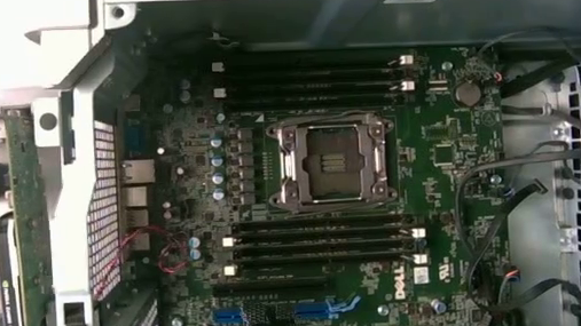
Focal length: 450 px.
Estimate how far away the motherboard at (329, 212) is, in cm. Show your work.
True span ≈ 26.1 cm
Opposite edges: (123, 204), (451, 217)
Apparent span = √((451 − 123)² + (217 − 204)²) = 328 px
Distance from the camera = focal length × true span / apparent span = 450 × 26.1 / 328 = 35.8 cm
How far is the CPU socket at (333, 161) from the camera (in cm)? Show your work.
True span ≈ 8.3 cm
Opposite edges: (281, 166), (383, 158)
Apparent span = √((383 − 281)² + (166 − 158)²) = 102 px
Distance from the camera = focal length × true span / apparent span = 450 × 8.3 / 102 = 36.6 cm
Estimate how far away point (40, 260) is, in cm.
33.0
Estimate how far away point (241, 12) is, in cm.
27.2
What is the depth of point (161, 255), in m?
0.356
